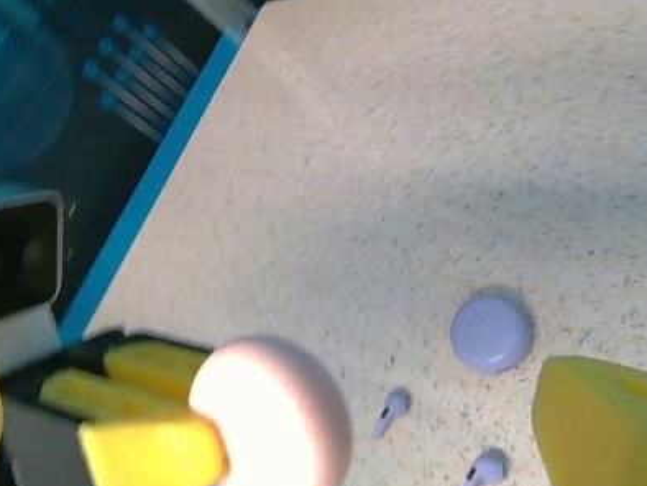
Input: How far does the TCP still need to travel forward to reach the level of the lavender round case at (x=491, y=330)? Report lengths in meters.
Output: 0.235 m.
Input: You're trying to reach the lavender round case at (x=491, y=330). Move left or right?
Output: Right.
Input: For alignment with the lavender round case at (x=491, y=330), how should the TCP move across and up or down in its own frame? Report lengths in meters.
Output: Right: 0.142 m and down: 0.200 m.
